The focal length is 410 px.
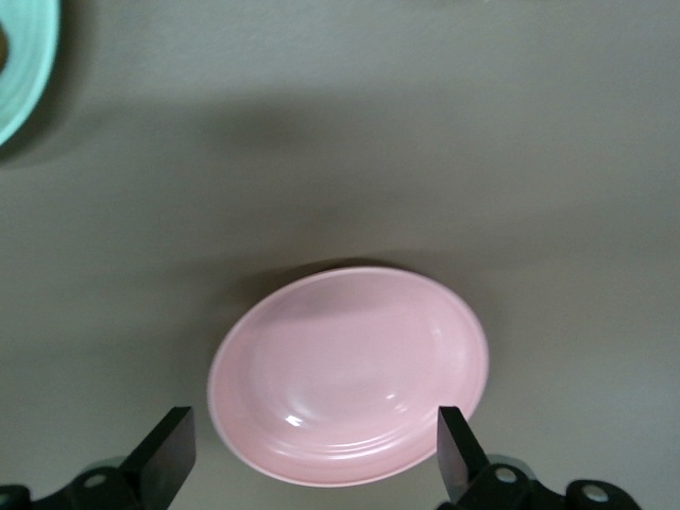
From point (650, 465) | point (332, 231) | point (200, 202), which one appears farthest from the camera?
point (650, 465)

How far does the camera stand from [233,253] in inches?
10.25

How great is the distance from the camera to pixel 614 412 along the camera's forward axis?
38.5 centimetres

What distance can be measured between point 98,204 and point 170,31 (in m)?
0.10

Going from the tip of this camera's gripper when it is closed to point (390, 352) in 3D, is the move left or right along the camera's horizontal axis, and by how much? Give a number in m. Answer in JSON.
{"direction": "right", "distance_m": 0.046}

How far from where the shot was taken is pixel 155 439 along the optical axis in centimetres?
12.5

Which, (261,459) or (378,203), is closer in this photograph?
(378,203)

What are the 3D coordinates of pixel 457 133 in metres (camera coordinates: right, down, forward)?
(0.070, -0.077, 0.251)

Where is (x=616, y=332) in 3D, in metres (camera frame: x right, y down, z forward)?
(0.229, 0.061, 0.342)

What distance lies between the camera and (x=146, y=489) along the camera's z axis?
0.375 ft

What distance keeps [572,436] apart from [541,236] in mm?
224

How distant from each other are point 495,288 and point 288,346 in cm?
15.8

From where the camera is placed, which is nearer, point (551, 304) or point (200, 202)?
point (200, 202)

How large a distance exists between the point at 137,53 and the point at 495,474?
23.8 cm

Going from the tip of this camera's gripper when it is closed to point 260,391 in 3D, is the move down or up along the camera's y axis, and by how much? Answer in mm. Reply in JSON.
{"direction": "down", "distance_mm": 36}

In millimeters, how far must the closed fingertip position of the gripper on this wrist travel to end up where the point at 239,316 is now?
133

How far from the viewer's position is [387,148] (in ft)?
0.81

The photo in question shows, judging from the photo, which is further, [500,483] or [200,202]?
[200,202]

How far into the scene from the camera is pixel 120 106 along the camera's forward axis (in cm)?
21.6

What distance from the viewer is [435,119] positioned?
0.24 meters

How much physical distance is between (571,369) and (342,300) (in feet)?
0.72

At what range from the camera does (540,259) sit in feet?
0.98

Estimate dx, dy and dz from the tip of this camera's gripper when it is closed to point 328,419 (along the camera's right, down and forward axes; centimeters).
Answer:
(-0.1, 6.6, 16.6)

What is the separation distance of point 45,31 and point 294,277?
17.8 centimetres

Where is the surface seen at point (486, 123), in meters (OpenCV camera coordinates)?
(0.087, -0.083, 0.251)

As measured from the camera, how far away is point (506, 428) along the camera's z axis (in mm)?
371

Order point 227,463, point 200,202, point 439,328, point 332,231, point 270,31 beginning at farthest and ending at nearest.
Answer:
point 227,463
point 439,328
point 332,231
point 200,202
point 270,31
